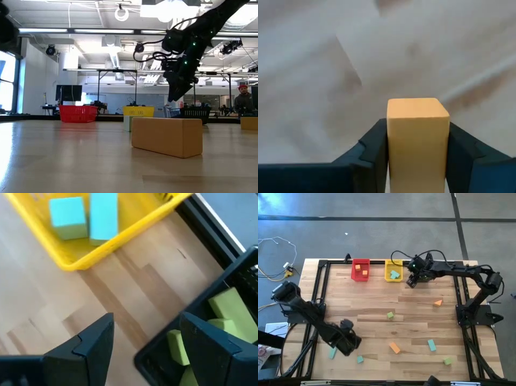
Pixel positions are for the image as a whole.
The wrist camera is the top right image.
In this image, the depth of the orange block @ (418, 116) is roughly 8.1 cm.
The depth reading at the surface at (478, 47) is 15.0 cm.
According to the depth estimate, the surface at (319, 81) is 14.5 cm from the camera.
